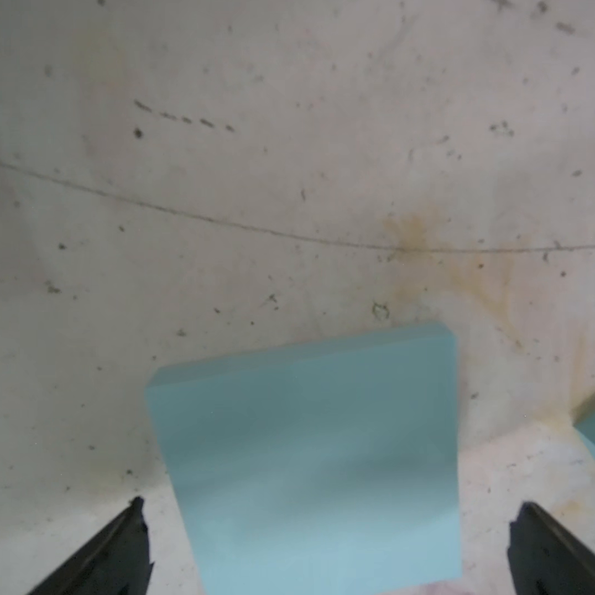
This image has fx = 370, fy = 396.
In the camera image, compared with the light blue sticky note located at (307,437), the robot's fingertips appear lower.
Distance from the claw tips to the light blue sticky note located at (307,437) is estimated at 2 cm.
